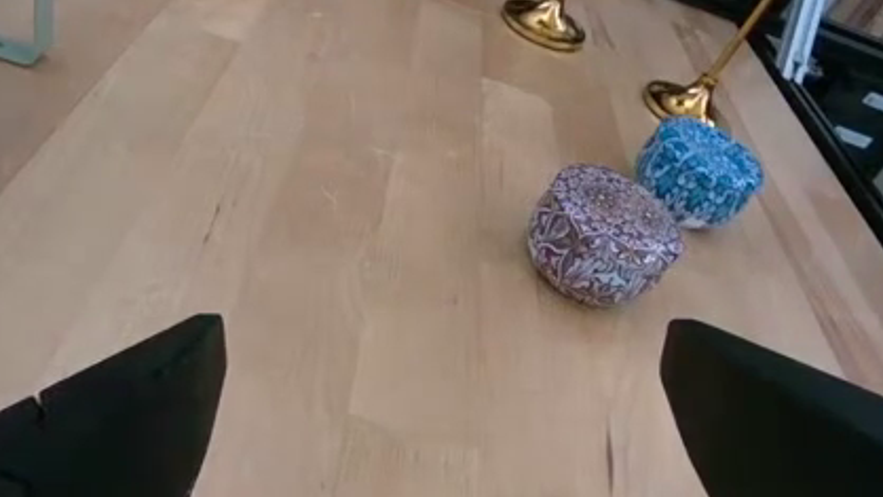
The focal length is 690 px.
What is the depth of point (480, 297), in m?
0.293
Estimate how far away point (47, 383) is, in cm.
20.5
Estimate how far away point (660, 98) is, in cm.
49.7
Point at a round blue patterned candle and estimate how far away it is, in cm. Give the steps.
Pixel: (698, 168)
Endpoints: (658, 131), (739, 212)
Size in the image = √((739 − 658)² + (212 − 131)²) = 115 px
Actual size ≈ 6.2 cm
Depth = focal length × actual size / size in the image = 690 × 6.2 / 115 = 37.2 cm
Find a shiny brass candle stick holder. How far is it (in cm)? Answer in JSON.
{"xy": [537, 20], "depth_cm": 51.8}
